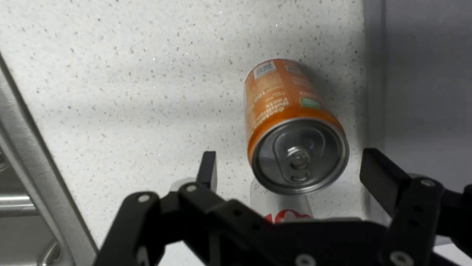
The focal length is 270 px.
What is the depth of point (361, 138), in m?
0.27
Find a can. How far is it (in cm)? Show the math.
Position in the image: (297, 141)
Edge pixels: (247, 144), (327, 110)
Apparent size = sqrt((327 - 247)^2 + (144 - 110)^2) = 87 px
Actual size: about 4.7 cm
Depth = focal length * actual size / apparent size = 270 * 4.7 / 87 = 14.6 cm
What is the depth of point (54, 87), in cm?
23.4
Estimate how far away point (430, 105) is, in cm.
24.4
